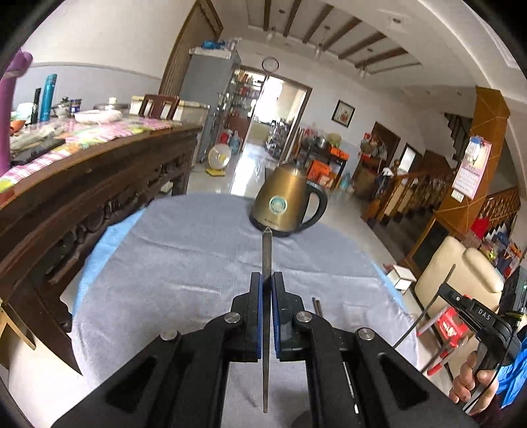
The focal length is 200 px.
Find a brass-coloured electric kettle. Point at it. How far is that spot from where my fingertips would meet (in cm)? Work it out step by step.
Where the fingertips would meet: at (262, 278), depth ~ 13.1 cm
Brass-coloured electric kettle: at (279, 208), depth ~ 57.6 cm
Forward = object depth - fingertip depth = 57.6 - 13.1 = 44.5 cm
Right of the fingertips ~ 4.6 cm
Down from the fingertips ~ -8.4 cm
Distance = sqrt(forward**2 + right**2 + down**2) = sqrt(44.5**2 + 4.6**2 + (-8.4)**2) = 45.5 cm
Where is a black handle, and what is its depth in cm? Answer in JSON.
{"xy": [312, 188], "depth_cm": 58.7}
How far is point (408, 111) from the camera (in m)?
3.72
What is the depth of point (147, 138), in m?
0.42
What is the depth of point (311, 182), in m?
0.59
